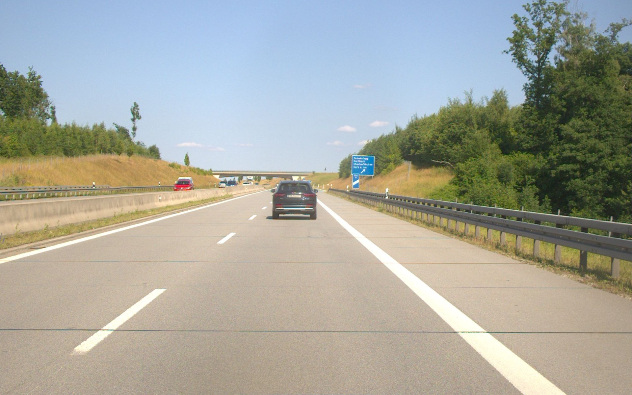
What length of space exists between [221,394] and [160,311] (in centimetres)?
521

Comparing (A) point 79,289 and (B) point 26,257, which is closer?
(A) point 79,289

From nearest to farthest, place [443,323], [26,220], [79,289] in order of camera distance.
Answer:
[443,323], [79,289], [26,220]

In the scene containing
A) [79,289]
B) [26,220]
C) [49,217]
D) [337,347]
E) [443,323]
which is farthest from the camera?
[49,217]

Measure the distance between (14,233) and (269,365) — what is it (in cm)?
1959

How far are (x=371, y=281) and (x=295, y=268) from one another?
2863 mm

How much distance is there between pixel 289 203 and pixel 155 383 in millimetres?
35101

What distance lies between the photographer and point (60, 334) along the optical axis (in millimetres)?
11152

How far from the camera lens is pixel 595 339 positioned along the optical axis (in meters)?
11.1

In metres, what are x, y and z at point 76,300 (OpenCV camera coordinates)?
(-3.01, 1.34, 14.29)

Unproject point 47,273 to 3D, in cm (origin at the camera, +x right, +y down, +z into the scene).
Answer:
(-430, 128, 1819)

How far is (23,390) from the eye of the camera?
8.12 metres

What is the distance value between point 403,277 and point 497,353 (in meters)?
8.06

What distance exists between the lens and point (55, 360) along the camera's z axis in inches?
377

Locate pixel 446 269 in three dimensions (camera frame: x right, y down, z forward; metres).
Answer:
(2.32, 1.33, 19.79)

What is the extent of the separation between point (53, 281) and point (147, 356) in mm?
7323

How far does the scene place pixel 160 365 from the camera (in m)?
9.38

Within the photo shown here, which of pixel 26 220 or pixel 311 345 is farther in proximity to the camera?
pixel 26 220

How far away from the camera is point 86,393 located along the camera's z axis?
26.5ft

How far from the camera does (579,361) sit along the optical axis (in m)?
9.81

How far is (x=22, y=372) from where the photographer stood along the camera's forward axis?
8.94 metres

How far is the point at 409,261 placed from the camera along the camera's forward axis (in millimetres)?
21538

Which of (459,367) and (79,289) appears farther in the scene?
(79,289)
